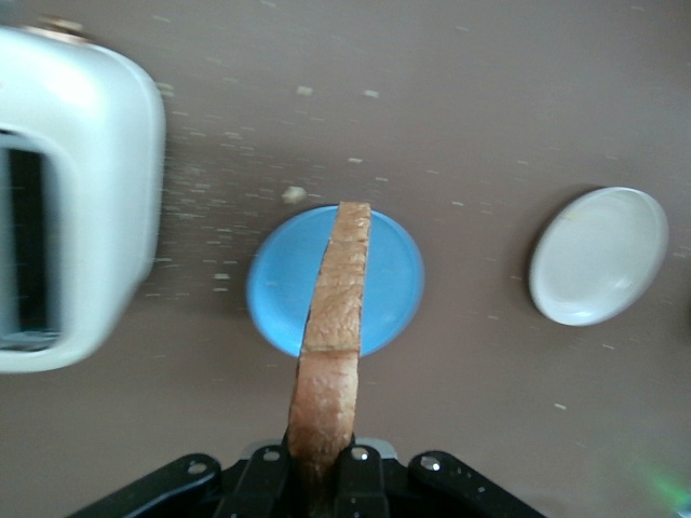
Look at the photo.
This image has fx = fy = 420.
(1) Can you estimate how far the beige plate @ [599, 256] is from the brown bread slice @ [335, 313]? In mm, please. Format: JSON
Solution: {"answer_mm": 549}
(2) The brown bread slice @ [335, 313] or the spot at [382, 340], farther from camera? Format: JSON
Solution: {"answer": "spot at [382, 340]"}
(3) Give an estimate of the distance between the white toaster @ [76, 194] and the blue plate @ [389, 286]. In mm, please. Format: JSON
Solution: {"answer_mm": 342}
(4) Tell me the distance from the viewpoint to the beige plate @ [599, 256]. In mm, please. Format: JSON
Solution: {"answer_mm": 569}
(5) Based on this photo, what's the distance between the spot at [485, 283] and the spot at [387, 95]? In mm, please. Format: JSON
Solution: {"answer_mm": 273}
